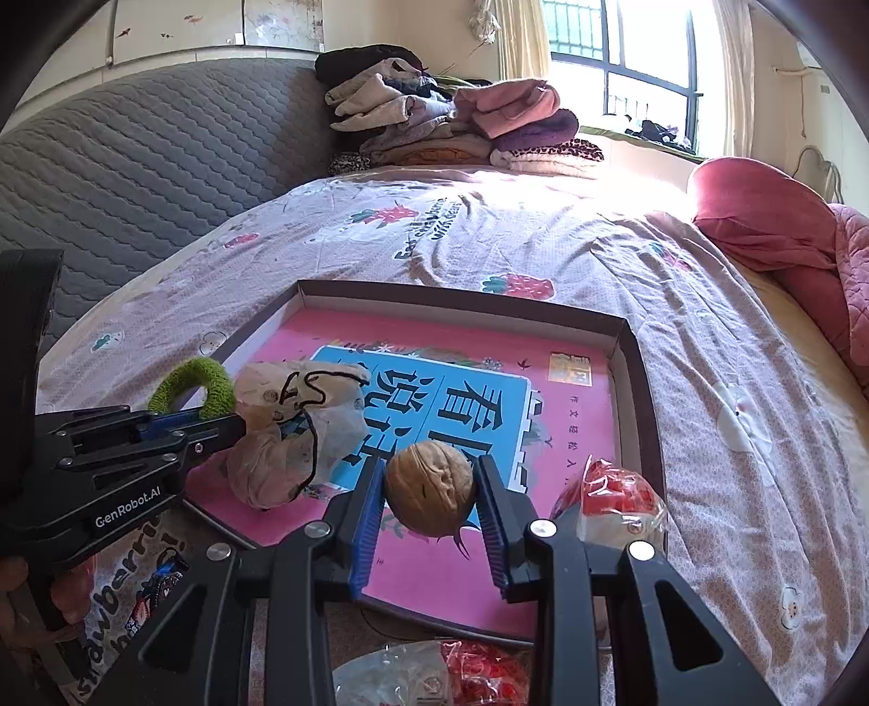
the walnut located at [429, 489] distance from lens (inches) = 4
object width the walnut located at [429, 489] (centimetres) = 3
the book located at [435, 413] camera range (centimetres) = 21
